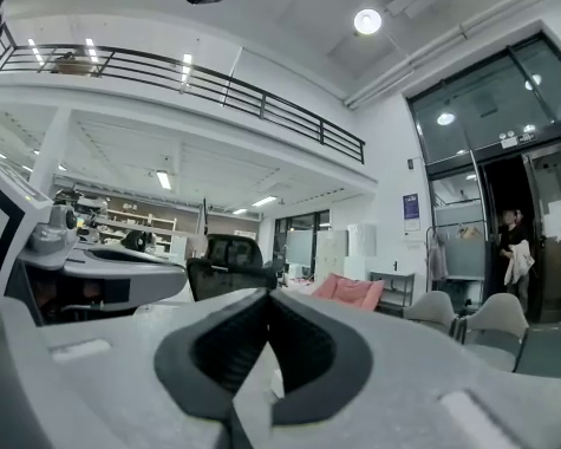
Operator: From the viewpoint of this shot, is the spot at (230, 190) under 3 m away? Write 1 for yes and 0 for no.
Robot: 0
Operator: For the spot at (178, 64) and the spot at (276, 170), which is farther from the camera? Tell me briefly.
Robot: The spot at (276, 170) is farther.
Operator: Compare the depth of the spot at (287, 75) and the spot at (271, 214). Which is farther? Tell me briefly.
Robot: I'd go with the spot at (271, 214).
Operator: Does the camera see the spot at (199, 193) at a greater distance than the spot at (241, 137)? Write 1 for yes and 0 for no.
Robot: 1
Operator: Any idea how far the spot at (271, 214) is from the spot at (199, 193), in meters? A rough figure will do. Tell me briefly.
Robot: Just about 3.0 m.
